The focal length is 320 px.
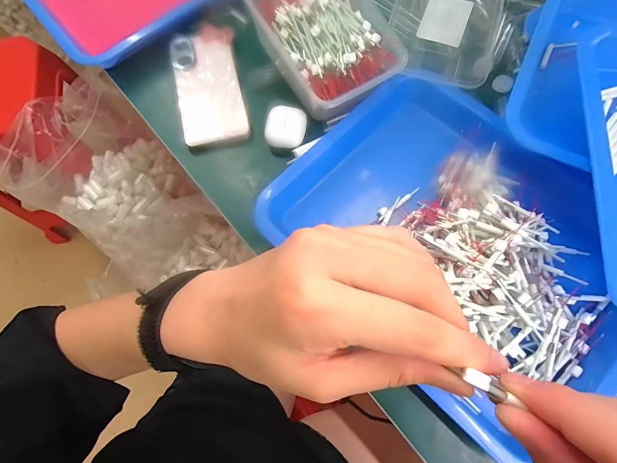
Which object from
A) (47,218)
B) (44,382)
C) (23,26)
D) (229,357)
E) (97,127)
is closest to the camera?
(229,357)

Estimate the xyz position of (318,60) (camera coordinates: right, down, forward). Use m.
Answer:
(0.010, -0.174, 0.328)

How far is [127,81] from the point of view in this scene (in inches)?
16.70

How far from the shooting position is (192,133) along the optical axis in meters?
0.374

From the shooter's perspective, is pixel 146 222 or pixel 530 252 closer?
pixel 530 252

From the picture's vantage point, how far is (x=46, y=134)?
2.523 feet

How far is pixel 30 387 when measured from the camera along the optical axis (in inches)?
7.37

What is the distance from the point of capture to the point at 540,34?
0.313 metres

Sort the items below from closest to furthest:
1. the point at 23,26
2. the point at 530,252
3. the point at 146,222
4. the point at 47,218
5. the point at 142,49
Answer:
the point at 530,252, the point at 142,49, the point at 146,222, the point at 47,218, the point at 23,26

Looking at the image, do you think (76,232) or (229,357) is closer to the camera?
(229,357)

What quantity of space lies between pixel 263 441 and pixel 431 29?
50.9cm

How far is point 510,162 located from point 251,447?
0.410 meters

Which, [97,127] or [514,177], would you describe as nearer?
[514,177]

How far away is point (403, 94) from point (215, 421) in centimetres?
41.2

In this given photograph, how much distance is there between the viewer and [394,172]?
364 millimetres

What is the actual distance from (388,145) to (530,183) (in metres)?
0.150

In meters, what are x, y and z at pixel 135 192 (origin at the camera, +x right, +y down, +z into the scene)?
(-0.411, -0.093, 0.757)

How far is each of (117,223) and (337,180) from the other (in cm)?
58.3

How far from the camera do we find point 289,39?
0.339 metres

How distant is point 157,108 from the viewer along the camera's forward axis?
0.409 m

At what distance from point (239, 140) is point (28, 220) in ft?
3.502

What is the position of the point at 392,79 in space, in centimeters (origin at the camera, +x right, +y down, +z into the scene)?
(9.3, -16.9, 35.8)

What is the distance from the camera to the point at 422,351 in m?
0.110
